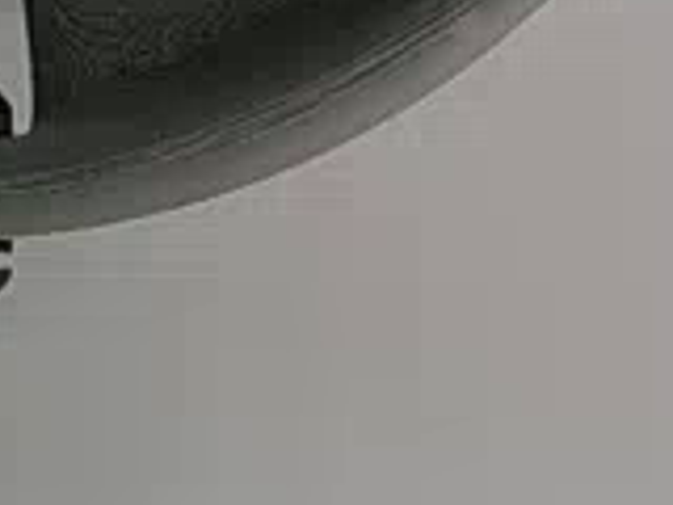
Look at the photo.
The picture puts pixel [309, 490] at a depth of 35.0cm.
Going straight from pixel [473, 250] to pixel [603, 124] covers 7.5cm.
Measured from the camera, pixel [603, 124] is 36.4cm away.
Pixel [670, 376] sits 35.7cm from the camera.
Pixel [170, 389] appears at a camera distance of 35.1cm.
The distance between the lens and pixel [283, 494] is 35.0cm.
